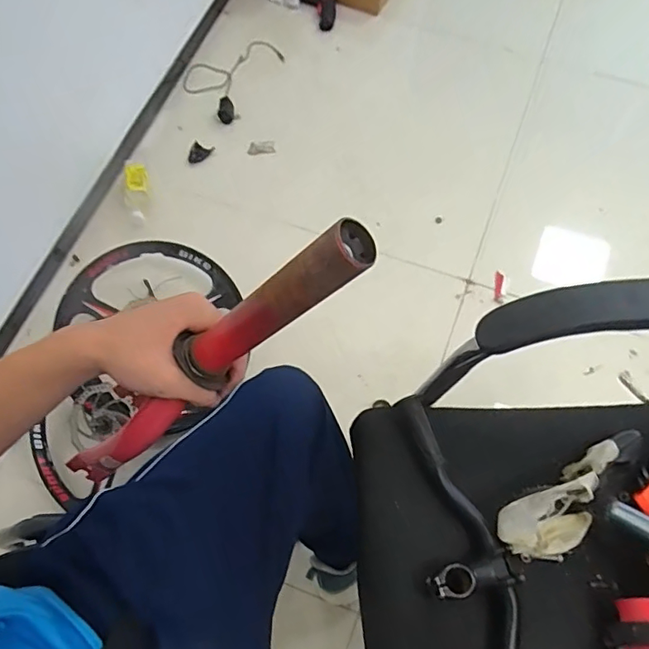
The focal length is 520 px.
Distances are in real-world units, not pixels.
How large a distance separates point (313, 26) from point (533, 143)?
73.7cm

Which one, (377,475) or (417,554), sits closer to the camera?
(417,554)

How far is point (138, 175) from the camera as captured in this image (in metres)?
1.374

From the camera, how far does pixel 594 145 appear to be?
5.043ft

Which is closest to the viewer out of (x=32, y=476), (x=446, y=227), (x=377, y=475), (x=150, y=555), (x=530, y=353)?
(x=150, y=555)

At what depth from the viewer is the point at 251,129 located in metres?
1.546

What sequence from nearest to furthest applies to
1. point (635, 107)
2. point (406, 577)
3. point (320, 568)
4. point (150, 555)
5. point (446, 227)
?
1. point (150, 555)
2. point (406, 577)
3. point (320, 568)
4. point (446, 227)
5. point (635, 107)

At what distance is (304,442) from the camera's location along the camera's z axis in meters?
0.583

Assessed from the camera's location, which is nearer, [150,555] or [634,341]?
[150,555]

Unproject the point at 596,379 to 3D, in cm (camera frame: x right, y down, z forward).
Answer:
(60.9, 13.9, 120.7)

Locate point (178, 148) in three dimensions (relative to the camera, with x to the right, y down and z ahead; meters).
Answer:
(-0.394, -0.442, 1.494)

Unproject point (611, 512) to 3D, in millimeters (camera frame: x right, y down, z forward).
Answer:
(302, 202, 537)

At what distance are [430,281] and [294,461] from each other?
821mm

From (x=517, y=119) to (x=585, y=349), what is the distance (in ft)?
2.276

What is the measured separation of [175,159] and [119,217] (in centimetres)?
24.0

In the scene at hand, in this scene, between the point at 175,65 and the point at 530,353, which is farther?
the point at 175,65

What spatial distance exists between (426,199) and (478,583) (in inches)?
42.64

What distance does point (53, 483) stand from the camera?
3.262ft

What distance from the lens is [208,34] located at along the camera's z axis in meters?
1.684

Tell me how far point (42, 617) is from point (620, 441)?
2.073 ft

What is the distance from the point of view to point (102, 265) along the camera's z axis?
3.833 ft

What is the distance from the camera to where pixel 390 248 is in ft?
4.427

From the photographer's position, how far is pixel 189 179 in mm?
1473
